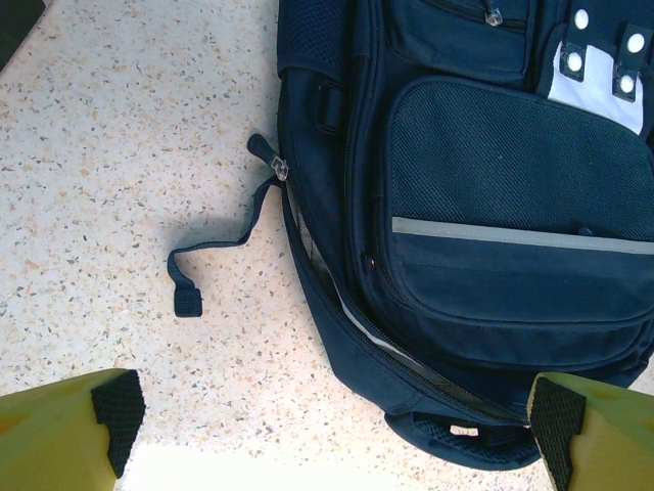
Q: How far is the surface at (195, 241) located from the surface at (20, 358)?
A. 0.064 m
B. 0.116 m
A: B
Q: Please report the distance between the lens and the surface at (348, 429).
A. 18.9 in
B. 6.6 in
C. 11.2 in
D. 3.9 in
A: C
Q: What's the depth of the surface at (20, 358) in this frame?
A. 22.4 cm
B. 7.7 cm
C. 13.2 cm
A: A
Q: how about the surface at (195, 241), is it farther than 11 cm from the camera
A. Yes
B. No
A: A
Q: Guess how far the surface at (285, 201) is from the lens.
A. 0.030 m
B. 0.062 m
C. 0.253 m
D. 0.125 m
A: C
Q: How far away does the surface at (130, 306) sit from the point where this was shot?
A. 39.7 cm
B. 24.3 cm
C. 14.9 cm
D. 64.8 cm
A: B
